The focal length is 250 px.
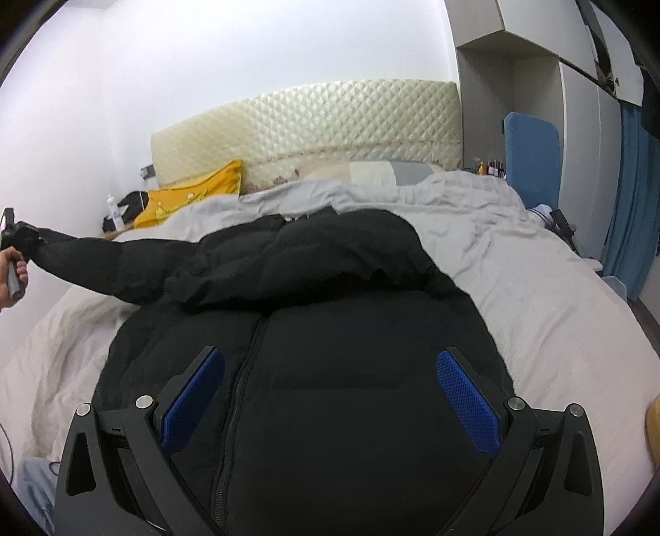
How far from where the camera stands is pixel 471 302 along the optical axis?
0.312m

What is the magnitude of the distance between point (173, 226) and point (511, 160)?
4.301ft

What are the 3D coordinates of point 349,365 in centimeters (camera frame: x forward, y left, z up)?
(25.7, -2.4, -9.6)

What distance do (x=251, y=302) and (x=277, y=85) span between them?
4.094ft

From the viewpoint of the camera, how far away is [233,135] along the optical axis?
1.116 meters

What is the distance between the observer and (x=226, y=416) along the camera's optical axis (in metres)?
0.214

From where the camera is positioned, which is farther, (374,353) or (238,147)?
(238,147)

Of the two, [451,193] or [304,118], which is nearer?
[451,193]

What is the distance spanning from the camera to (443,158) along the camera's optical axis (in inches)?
44.76

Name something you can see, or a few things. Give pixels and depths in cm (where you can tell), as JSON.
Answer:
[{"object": "black puffer jacket", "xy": [330, 330], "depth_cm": 30.6}, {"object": "yellow pillow", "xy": [194, 198]}, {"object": "bottle", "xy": [114, 210], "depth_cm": 101.9}, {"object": "quilted cream headboard", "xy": [309, 124], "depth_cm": 109.8}, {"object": "blue chair", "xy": [532, 157]}, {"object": "rumpled grey duvet", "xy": [516, 268], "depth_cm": 41.5}]

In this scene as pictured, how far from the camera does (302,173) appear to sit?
1085 millimetres

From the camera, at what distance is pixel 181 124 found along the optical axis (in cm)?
107.2

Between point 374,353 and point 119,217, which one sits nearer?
point 374,353

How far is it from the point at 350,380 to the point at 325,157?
45.86 inches

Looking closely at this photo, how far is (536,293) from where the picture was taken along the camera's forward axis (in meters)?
0.347

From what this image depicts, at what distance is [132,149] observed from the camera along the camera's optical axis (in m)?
1.176

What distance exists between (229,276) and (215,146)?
114.8 cm

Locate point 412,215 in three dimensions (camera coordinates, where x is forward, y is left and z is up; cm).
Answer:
(66.4, -23.7, 16.6)
